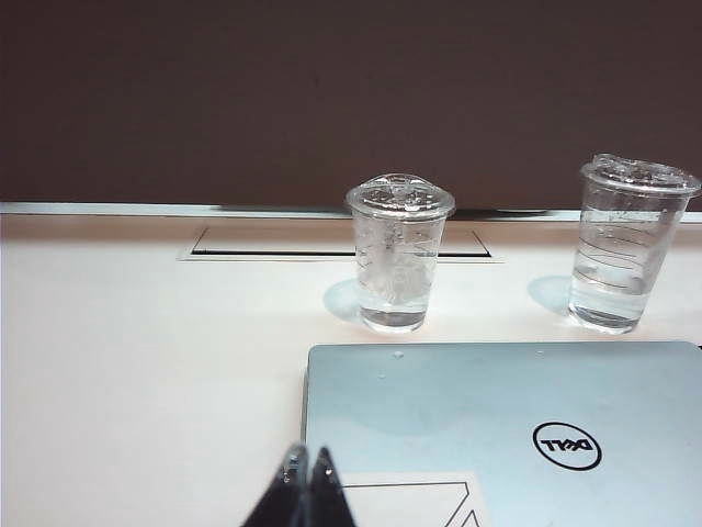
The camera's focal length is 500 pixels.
Suppose the laptop stays put and the coffee cup gets nudged away from it. Seen from the camera, does the coffee cup slide right or left?
Options: right | left
-> left
Gripper yanks the coffee cup sideways, camera view: which way does it go, left or right?
Options: left | right
-> left
Coming at the laptop from the side opposite the gripper: is that from the left or right in the image?
Options: left | right
-> right
